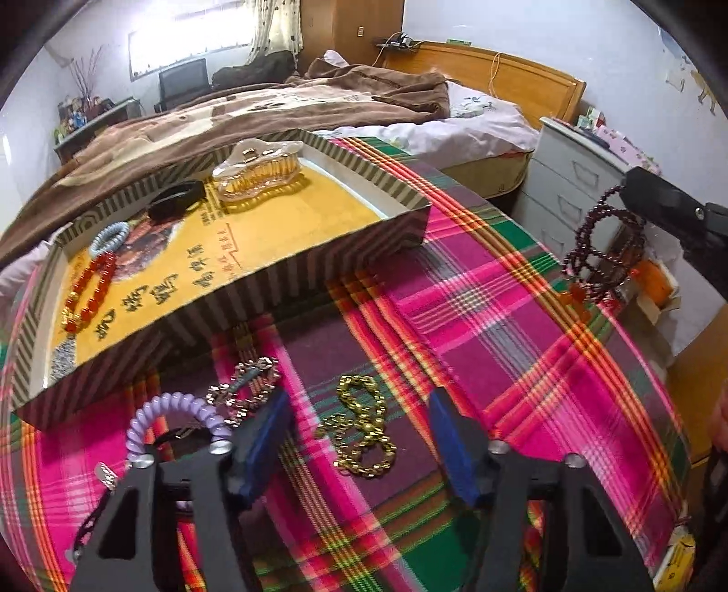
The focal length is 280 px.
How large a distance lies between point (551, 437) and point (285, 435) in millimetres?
133

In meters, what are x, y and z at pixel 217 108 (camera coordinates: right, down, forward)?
(-0.565, -0.827, 0.755)

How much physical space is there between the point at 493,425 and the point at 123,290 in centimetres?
25.4

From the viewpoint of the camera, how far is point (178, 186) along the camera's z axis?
0.220 m

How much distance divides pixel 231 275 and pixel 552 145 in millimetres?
979

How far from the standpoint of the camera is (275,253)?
0.583ft

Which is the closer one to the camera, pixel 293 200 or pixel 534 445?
pixel 534 445

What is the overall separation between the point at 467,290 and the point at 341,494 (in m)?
0.139

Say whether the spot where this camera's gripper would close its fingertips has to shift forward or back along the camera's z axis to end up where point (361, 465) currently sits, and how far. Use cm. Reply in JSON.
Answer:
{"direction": "back", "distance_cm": 2.4}

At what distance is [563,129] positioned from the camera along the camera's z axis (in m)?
0.536

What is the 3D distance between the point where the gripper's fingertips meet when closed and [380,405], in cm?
1.2

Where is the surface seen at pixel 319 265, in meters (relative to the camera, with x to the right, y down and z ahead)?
(-0.023, -0.029, 0.148)

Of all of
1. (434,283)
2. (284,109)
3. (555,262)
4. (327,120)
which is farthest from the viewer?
(284,109)

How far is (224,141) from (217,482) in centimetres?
63.9

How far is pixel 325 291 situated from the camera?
6.45 inches

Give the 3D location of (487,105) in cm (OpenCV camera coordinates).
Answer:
(48.2, -81.2, 75.4)

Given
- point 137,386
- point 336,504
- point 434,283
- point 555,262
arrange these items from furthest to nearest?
point 555,262 > point 434,283 > point 137,386 > point 336,504

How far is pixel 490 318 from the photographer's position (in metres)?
0.158

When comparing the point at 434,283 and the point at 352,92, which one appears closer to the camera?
the point at 434,283

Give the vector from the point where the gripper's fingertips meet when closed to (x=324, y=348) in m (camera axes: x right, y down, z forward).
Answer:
(-0.019, -0.020, 0.011)

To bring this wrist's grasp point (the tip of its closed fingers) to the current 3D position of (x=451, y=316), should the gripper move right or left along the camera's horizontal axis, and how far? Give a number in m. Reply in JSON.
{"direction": "right", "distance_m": 0.053}

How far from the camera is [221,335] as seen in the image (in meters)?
0.141

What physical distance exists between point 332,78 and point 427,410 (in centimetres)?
174.0

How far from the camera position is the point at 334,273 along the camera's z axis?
162 millimetres

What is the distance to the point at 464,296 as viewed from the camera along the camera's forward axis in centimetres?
16.8

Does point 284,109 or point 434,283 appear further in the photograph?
point 284,109

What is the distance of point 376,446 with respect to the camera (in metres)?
0.113
